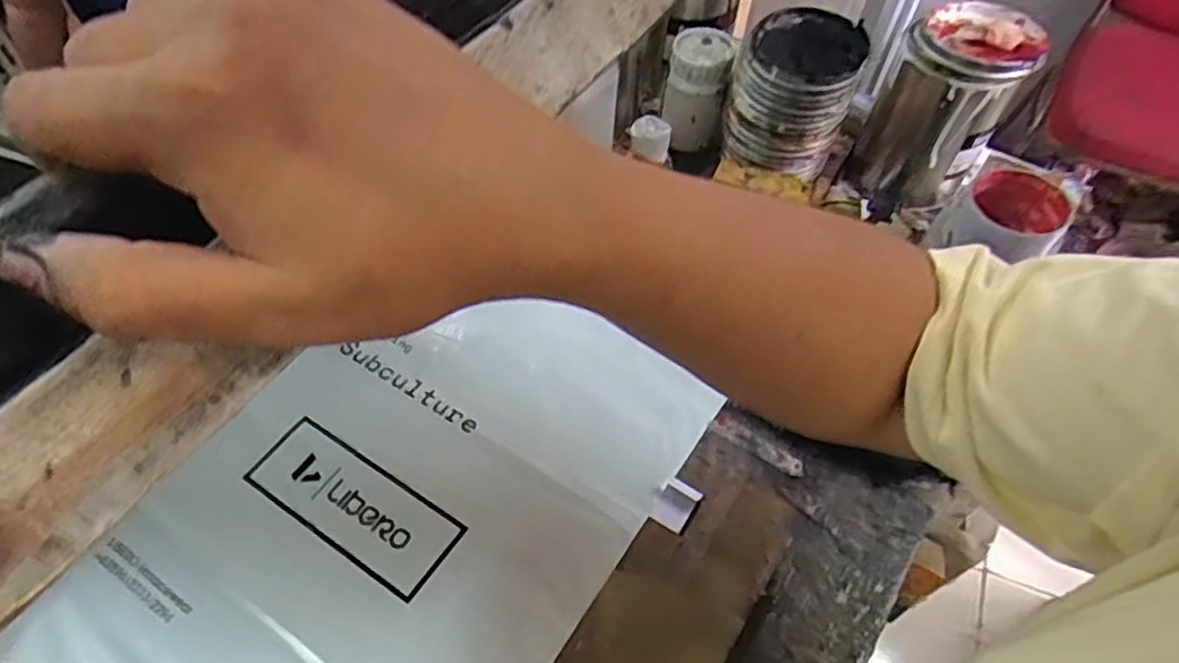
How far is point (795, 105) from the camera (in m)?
0.601
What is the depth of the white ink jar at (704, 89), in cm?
70.1
